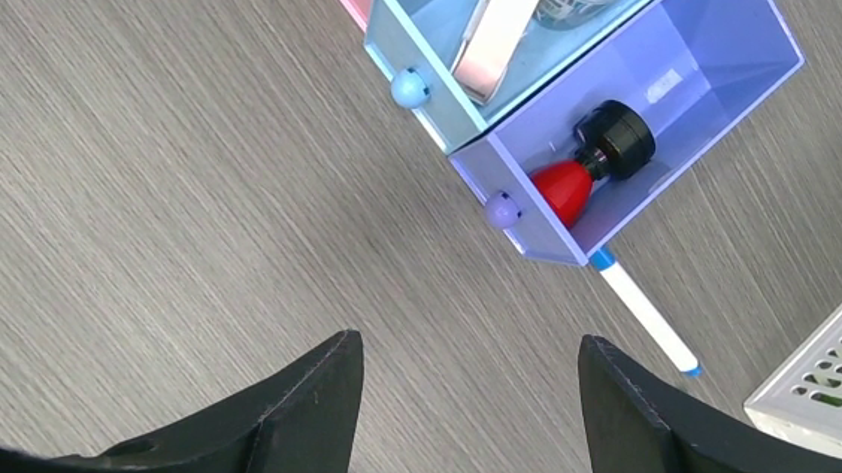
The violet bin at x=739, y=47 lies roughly 274mm from the fingertips.
